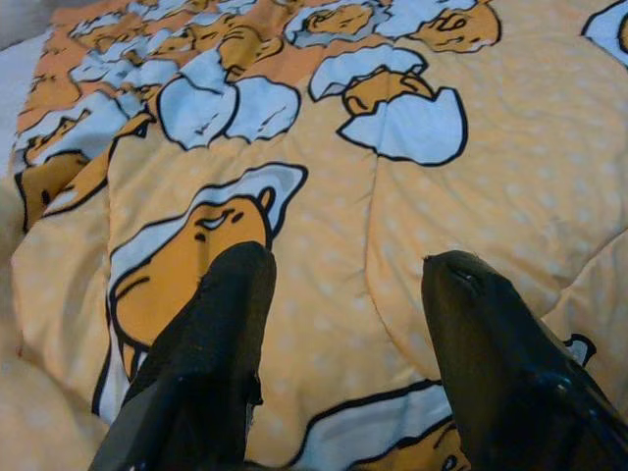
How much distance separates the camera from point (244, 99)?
19.60 inches

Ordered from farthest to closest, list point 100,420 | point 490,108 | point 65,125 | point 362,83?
point 65,125 > point 362,83 > point 490,108 > point 100,420

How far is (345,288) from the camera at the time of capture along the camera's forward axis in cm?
29.2

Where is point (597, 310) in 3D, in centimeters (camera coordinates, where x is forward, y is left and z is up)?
(29.5, -20.7, -5.4)

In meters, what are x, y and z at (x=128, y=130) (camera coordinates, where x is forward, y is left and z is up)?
(0.450, 0.217, 0.121)

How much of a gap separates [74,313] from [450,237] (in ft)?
0.967

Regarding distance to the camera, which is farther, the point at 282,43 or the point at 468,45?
the point at 282,43

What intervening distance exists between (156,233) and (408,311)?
22.5cm

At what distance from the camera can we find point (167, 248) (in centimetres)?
33.4

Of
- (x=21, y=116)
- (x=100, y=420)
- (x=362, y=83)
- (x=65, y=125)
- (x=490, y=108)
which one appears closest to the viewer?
(x=100, y=420)

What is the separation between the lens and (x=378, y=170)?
361 mm

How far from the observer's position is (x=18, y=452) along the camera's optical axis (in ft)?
0.759

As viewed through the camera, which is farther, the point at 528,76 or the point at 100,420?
the point at 528,76

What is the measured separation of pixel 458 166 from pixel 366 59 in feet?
0.798

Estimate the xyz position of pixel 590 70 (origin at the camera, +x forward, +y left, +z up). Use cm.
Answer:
(39.8, -27.3, 16.9)

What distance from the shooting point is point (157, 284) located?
1.018ft

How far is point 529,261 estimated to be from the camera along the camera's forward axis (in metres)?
0.288

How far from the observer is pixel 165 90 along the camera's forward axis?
19.63 inches

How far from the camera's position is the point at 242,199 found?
36.1cm

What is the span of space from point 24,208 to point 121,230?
96 mm

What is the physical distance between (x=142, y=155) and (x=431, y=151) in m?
0.307

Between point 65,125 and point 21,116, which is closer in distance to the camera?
point 65,125

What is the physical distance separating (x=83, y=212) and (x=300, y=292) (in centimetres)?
23.6
